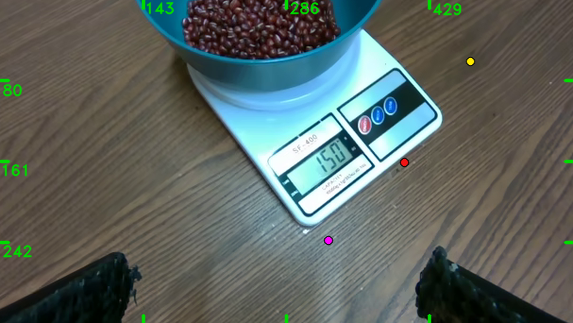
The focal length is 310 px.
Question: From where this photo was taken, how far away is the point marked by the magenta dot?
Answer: 237 millimetres

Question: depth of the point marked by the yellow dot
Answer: 293 millimetres

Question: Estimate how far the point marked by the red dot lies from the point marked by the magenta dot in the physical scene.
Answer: 92 millimetres

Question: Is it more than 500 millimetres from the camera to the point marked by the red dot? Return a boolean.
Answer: false

